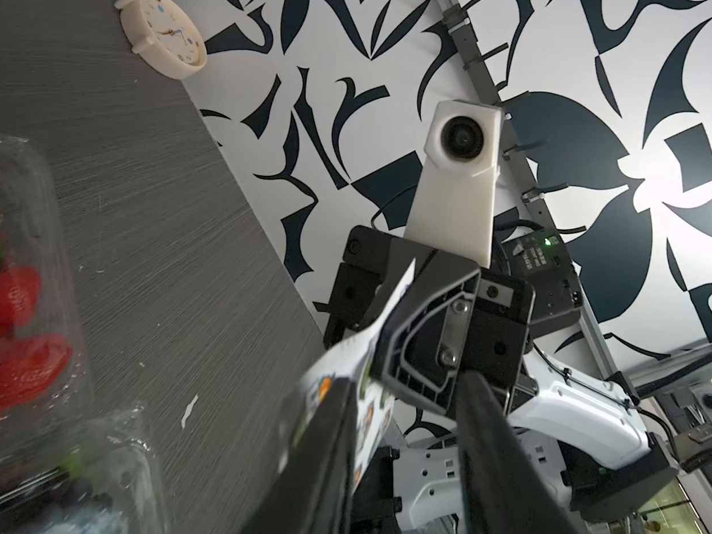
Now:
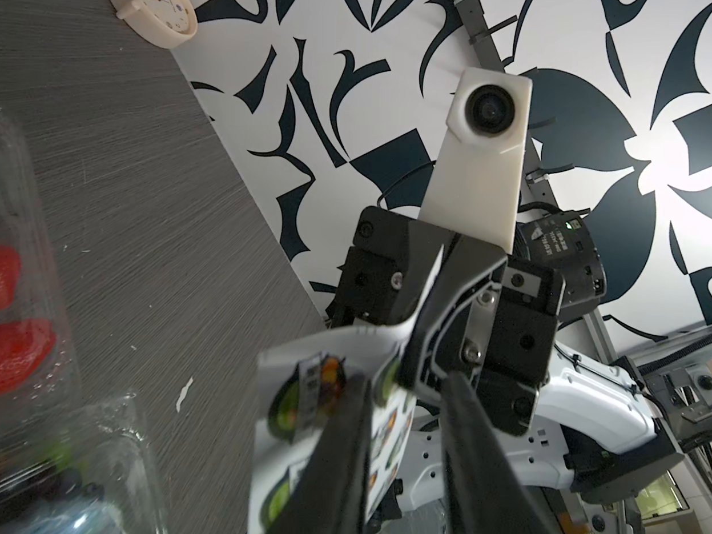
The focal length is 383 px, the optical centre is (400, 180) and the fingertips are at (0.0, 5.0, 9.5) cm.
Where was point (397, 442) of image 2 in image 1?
[377, 436]
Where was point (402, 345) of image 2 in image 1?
[373, 344]
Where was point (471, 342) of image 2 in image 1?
[447, 348]
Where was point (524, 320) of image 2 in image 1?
[497, 328]
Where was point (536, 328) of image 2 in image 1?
[508, 335]
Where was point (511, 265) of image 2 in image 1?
[485, 277]
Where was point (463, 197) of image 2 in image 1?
[442, 216]
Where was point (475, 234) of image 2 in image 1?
[453, 250]
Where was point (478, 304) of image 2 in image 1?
[452, 312]
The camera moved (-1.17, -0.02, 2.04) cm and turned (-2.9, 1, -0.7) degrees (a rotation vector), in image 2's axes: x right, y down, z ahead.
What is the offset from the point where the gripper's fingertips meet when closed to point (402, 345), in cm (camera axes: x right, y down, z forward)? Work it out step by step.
Same point in image 1: (373, 344)
Lens distortion: small
Corrected for the turn = (373, 344) rotated by (2.9, -1, 0.7) degrees = (365, 321)
Shift in x = 365 - 402 = -37 px
Pixels from centre = 365 - 400 = -35 px
Depth = (focal length * move right - pixels from centre * move ahead) / shift = (383 * (-1.17) - (-35) * 2.04) / (-37) = (-448.11 - (-71.4)) / (-37) = -376.71 / (-37) = 10.2 cm
Right of the camera ~ 0.0 cm
Down from the camera ~ 4.1 cm
From the fingertips = (right, down, depth) - fingertips = (0.0, 4.1, 10.2) - (0.0, 5.0, 9.5) = (0.0, -0.9, 0.7) cm
If I closed now, would that point be between the fingertips? maybe
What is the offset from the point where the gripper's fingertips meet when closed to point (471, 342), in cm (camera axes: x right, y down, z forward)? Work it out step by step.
Same point in image 1: (447, 348)
Lens distortion: small
Corrected for the turn = (447, 348) rotated by (2.9, -1, 0.7) degrees = (437, 326)
Shift in x = 437 - 471 = -34 px
Pixels from centre = 437 - 400 = 37 px
Depth = (focal length * move right - pixels from centre * move ahead) / shift = (383 * (-1.17) - 37 * 2.04) / (-34) = (-448.11 - 75.48) / (-34) = -523.59 / (-34) = 15.4 cm
Right of the camera ~ 2.9 cm
Down from the camera ~ 6.1 cm
From the fingertips = (right, down, depth) - fingertips = (2.9, 6.1, 15.4) - (0.0, 5.0, 9.5) = (2.9, 1.1, 5.9) cm
If I closed now, would that point be between the fingertips? no
